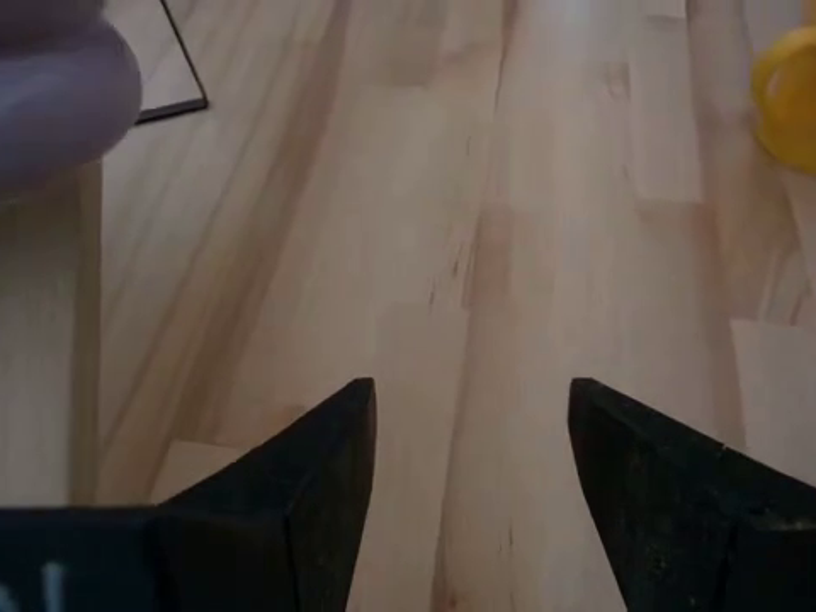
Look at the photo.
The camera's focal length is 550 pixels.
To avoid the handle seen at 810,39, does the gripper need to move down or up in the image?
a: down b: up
a
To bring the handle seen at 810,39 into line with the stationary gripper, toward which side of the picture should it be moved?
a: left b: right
a
